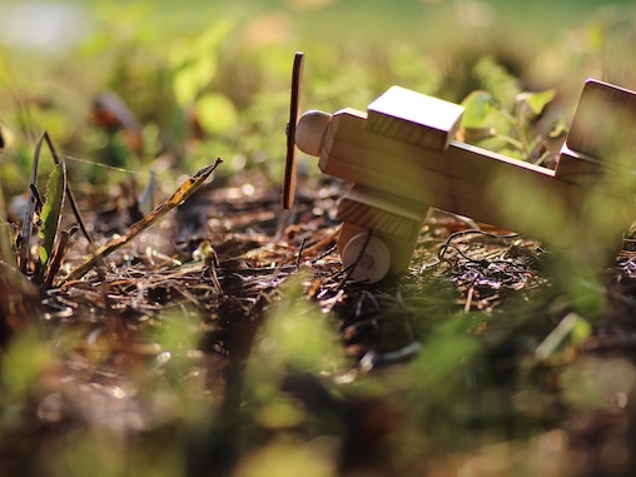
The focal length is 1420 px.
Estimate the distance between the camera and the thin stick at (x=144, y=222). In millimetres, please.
489 millimetres.
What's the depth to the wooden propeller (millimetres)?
494 millimetres.
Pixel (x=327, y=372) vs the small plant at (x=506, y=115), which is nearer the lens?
Pixel (x=327, y=372).
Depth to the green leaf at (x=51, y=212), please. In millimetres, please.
482 millimetres.
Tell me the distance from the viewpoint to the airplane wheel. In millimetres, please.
490 millimetres.
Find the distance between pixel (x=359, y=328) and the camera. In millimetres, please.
461 millimetres.
